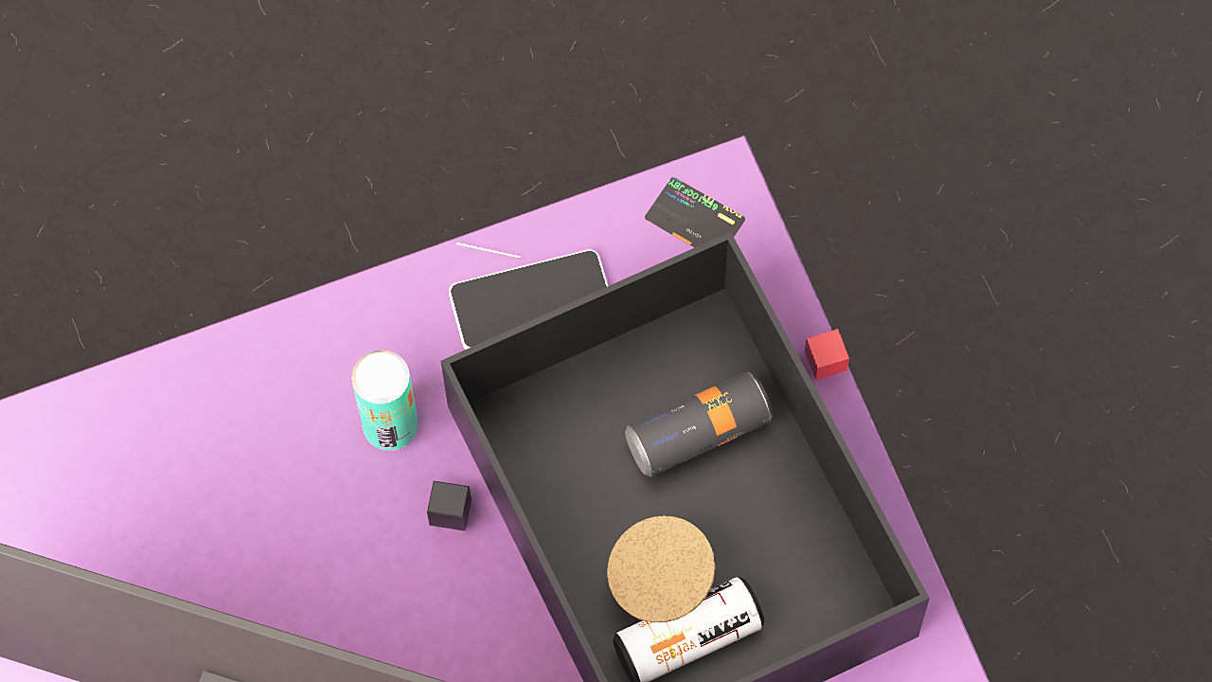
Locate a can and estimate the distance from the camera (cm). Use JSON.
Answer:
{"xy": [689, 633], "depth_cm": 290.0}

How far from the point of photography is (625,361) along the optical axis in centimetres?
305.7

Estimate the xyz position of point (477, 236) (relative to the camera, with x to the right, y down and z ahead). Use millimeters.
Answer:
(-126, -103, 3112)

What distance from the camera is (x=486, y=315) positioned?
307.1 centimetres

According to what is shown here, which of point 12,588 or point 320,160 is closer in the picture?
point 12,588

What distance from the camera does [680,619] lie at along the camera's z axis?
2.90 meters

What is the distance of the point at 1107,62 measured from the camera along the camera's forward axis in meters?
4.19

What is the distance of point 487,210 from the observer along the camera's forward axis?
4.12m

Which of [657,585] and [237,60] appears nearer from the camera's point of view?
[657,585]

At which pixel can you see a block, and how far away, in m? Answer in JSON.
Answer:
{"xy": [449, 506], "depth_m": 2.963}

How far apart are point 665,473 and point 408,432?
24.7 centimetres

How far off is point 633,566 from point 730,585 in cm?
9.1

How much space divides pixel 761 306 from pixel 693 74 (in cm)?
127.0

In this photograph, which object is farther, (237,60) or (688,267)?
(237,60)

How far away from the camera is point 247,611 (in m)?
2.97

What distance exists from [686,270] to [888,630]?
394 millimetres

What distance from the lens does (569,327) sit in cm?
298.9

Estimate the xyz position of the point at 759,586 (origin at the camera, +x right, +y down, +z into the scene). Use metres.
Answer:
(0.144, 0.230, 2.970)

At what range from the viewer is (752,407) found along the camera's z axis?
2986 mm
